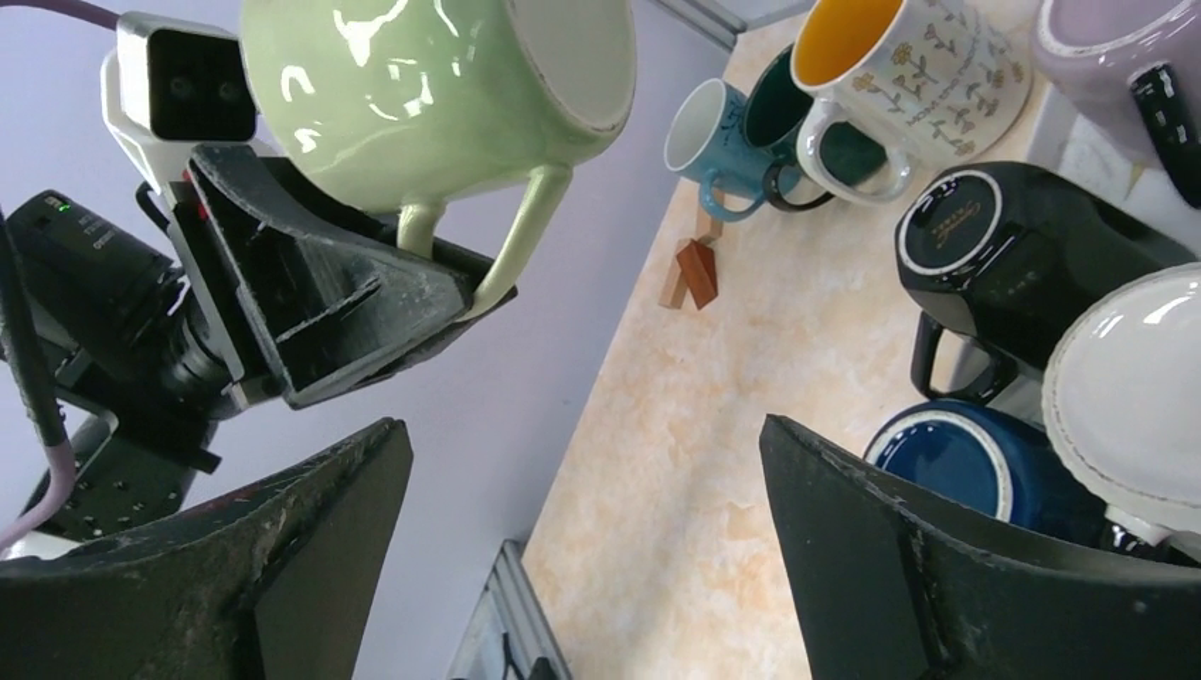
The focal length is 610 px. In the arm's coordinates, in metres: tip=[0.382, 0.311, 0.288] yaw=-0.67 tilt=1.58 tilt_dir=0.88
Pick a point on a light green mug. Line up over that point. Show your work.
Light green mug: pixel (435, 99)
Spot straight below the gripper: (1116, 619)
Offset right in the image ≈ 0.020 m (as if seen from straight overhead; perspective puts the point's pixel left of the landing spot)
Offset up in the image ≈ 0.066 m
Image right, in the arm's axes = (cos(yaw), sin(yaw)) = (cos(-0.67), sin(-0.67)) = (0.784, -0.621)
Image up, in the arm's axes = (-sin(yaw), cos(yaw)) = (0.621, 0.784)
Move = offset right × image right + offset up × image up = 0.020 × (0.784, -0.621) + 0.066 × (0.621, 0.784) = (0.057, 0.039) m
Target = tip + move = (0.382, 0.311) + (0.057, 0.039) = (0.439, 0.350) m
Distance to move = √(0.057² + 0.039²) = 0.069 m
Lined up to begin with (within 0.02 m)? 0.069 ≥ 0.02, so no
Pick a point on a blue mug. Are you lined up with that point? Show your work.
Blue mug: pixel (711, 156)
Spot straight below the gripper: (1116, 619)
Offset right in the image ≈ -0.071 m
Offset up in the image ≈ 0.360 m
Image right, in the arm's axes = (cos(yaw), sin(yaw)) = (cos(-0.67), sin(-0.67)) = (0.784, -0.621)
Image up, in the arm's axes = (-sin(yaw), cos(yaw)) = (0.621, 0.784)
Move = offset right × image right + offset up × image up = -0.071 × (0.784, -0.621) + 0.360 × (0.621, 0.784) = (0.168, 0.326) m
Target = tip + move = (0.382, 0.311) + (0.168, 0.326) = (0.550, 0.637) m
Distance to move = √(0.168² + 0.326²) = 0.367 m
Lined up (within 0.02 m)? 0.367 ≥ 0.02, so no
